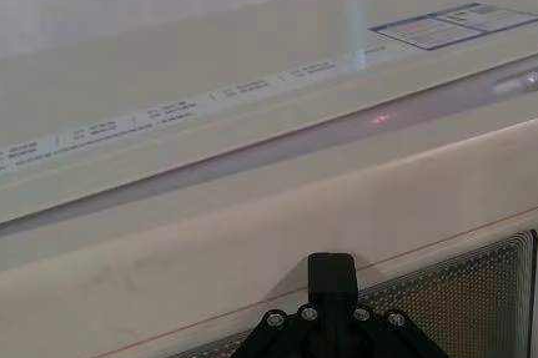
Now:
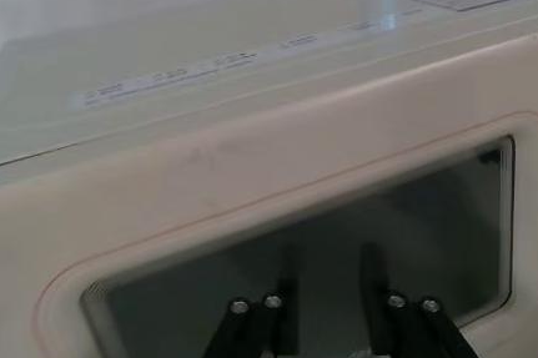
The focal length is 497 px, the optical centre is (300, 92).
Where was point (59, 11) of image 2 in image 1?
out of view
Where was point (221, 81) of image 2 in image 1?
[151, 143]
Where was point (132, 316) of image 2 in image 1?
out of view
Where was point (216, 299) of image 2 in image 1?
out of view
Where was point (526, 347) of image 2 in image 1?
out of view
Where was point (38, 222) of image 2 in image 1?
out of view
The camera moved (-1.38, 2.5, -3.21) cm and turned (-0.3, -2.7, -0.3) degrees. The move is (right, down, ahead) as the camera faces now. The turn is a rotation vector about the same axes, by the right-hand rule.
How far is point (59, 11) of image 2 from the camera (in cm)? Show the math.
In image 1: out of view, so can't triangulate
Depth ≈ 49.5 cm
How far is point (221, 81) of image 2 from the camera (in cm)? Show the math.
In image 1: (151, 143)
Lens distortion: small
Without the rotation = (151, 143) rotated by (0.3, 2.7, 0.3) degrees = (176, 139)
Parallax in y = 139 − 81 = 58 px
Pixels from centre = 139 − 92 = 47 px
Depth = (focal length × move down − pixels from centre × move ahead) / parallax = (497 × 2.5 − 47 × (-3.21)) / 58 = (1242.5 − (-150.87)) / 58 = 1393.37 / 58 = 24.0 cm
